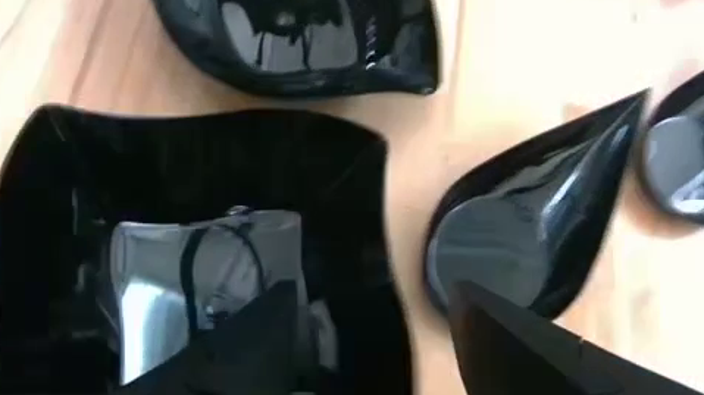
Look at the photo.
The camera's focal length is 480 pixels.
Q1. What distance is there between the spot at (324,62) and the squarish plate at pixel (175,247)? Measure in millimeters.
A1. About 70 millimeters

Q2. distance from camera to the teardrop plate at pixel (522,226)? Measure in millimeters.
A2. About 150 millimeters

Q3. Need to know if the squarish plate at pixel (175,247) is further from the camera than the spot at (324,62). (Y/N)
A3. N

